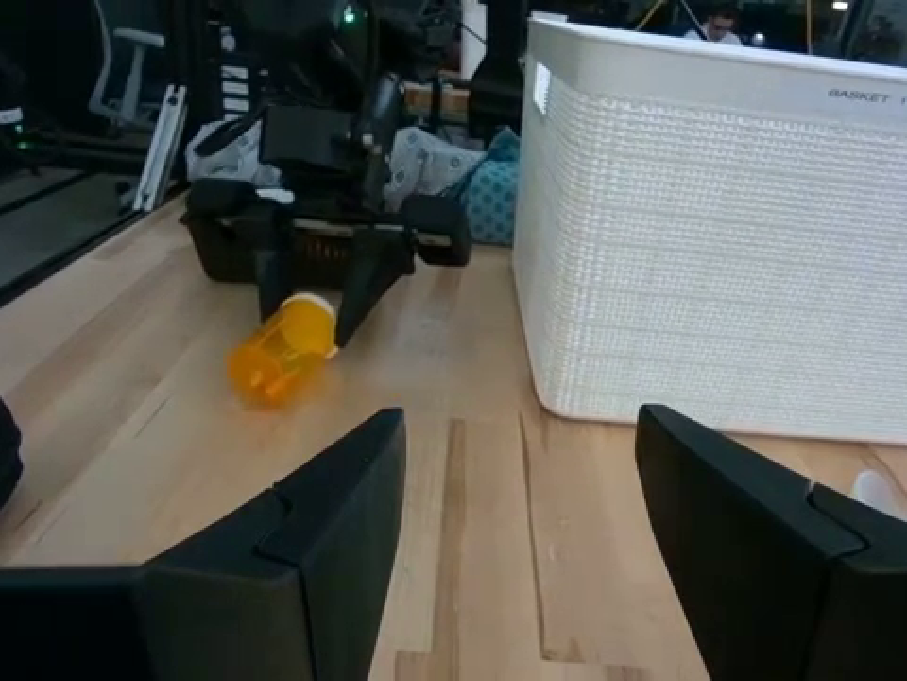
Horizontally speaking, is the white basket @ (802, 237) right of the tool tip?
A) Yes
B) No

A) Yes

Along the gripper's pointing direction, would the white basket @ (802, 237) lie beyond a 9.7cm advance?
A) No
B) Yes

B) Yes

